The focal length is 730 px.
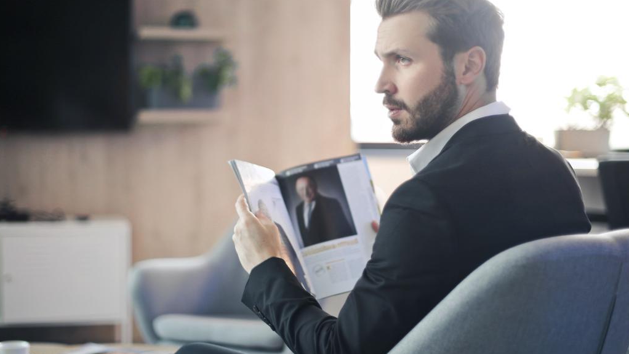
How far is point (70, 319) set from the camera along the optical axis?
3.50 m

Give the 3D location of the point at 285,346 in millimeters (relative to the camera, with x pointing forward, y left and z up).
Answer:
(2500, 101, -586)

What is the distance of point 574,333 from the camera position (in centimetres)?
106

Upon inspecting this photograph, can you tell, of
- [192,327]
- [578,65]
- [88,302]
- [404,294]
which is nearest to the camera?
[404,294]

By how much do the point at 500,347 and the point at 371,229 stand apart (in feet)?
2.02

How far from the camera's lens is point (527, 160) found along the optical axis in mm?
1149

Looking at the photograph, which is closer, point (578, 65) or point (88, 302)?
point (88, 302)

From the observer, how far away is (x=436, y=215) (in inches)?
40.6

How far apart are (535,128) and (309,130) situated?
1.33 meters

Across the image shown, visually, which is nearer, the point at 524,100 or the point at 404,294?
the point at 404,294

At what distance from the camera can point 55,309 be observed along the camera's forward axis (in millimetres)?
3482

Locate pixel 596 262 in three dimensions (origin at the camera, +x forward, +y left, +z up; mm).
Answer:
(1035, -398, -121)

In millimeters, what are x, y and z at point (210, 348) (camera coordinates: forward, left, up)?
(1510, 217, -357)

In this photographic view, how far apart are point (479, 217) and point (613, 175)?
1980 mm

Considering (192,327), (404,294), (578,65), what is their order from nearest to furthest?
(404,294) < (192,327) < (578,65)

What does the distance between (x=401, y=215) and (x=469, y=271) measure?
138mm

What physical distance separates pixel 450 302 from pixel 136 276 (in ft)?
6.61

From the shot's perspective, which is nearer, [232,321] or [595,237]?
[595,237]

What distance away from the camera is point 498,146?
1142mm

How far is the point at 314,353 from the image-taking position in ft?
3.71

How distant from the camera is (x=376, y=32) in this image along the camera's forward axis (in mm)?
1340

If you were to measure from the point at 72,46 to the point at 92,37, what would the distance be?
111 mm

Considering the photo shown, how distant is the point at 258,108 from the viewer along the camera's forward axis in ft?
13.3
